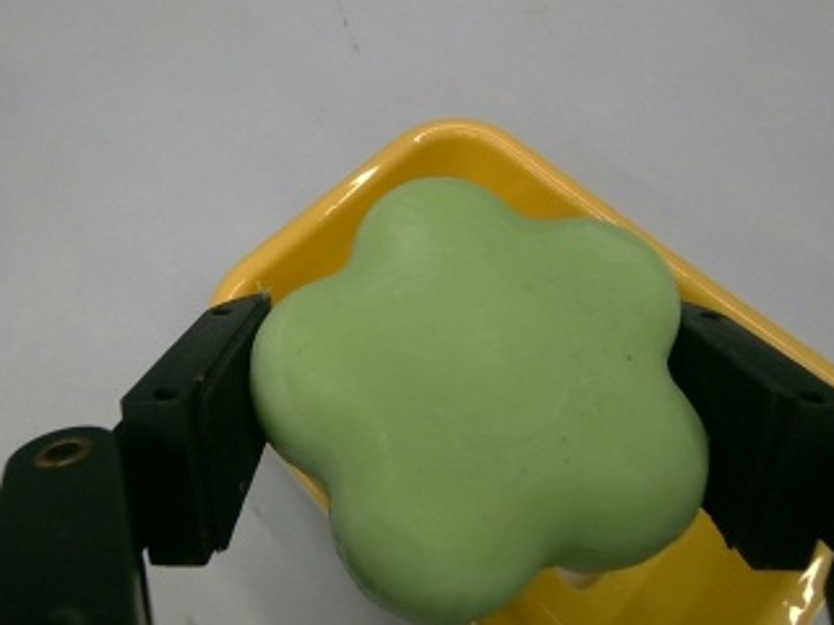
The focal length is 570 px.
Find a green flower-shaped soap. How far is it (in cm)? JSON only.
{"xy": [467, 397], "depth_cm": 7.0}
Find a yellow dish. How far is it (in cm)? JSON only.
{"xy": [694, 584], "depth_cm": 11.9}
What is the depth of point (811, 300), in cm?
16.0
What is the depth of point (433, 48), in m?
0.207
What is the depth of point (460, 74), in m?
0.201
